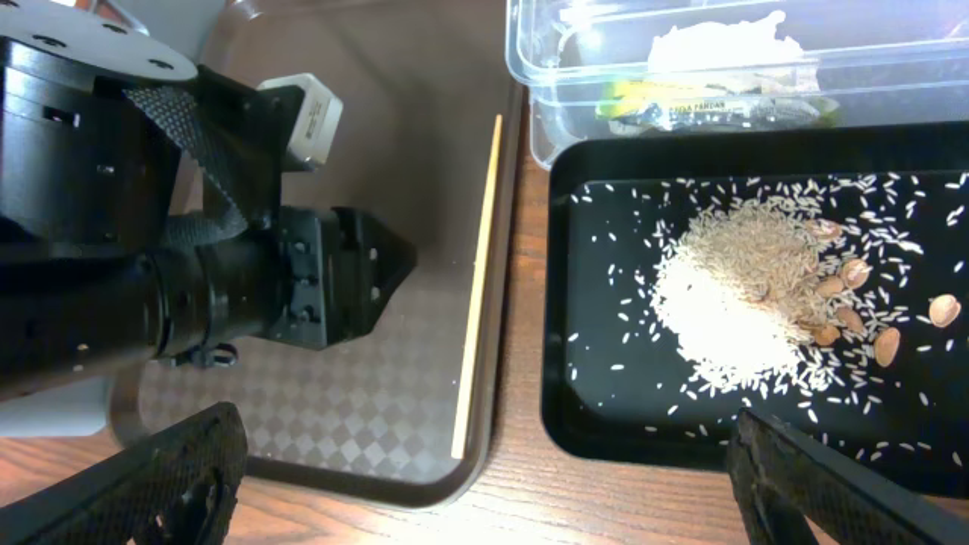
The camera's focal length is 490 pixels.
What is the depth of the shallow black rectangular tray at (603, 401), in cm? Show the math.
True size ≈ 20.9 cm
Edge pixels: (547, 310), (925, 310)
Apparent size = 925 - 547 = 378 px
Depth = focal length × true size / apparent size = 490 × 20.9 / 378 = 27.1 cm
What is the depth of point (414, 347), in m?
0.336
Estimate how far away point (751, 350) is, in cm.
28.4
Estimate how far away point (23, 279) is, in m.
0.143
